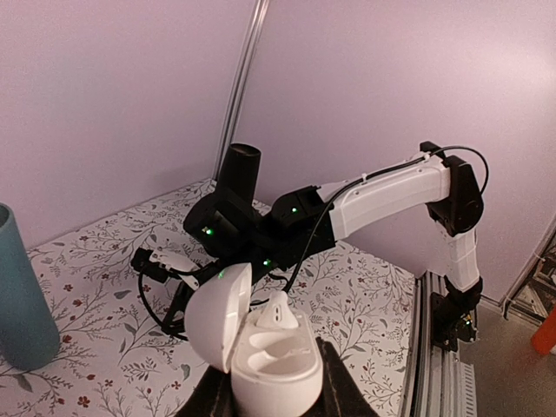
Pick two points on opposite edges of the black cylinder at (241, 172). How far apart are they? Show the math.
Real size ~ 7.7 cm
Edges: (221, 169), (257, 175)
Size in the image = sqrt((257 - 221)**2 + (175 - 169)**2) = 36 px
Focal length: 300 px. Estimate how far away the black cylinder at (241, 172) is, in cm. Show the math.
Distance from the camera = focal length * real size / size in the image = 300 * 7.7 / 36 = 64.2 cm
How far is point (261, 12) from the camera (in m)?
0.763
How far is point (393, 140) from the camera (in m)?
0.721
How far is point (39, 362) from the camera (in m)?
0.261
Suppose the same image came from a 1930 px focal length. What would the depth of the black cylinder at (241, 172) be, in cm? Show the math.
Distance from the camera = focal length * real size / size in the image = 1930 * 7.7 / 36 = 412.8 cm
